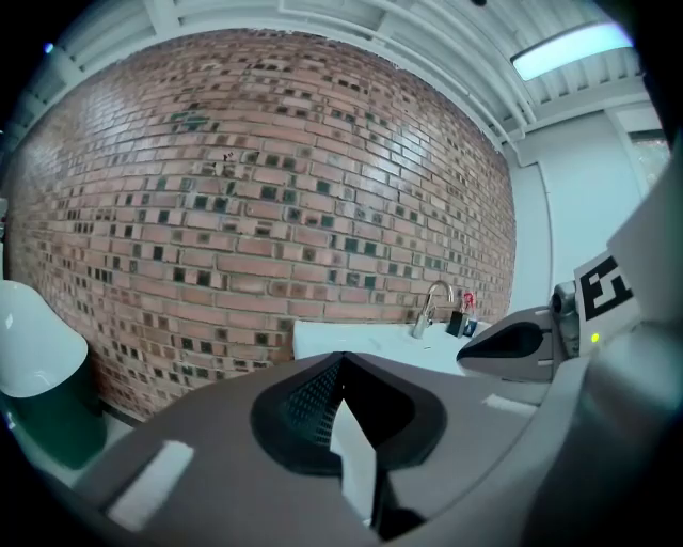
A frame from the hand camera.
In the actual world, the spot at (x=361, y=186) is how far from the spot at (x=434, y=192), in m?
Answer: 0.412 metres.
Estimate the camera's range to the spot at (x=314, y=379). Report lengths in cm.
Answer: 6.8 centimetres.
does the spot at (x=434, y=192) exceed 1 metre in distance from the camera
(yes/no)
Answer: No.
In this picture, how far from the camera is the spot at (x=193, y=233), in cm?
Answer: 40.2 centimetres.
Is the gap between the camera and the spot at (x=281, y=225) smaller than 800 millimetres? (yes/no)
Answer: Yes.
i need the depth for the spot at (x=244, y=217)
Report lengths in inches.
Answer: 17.8 inches.
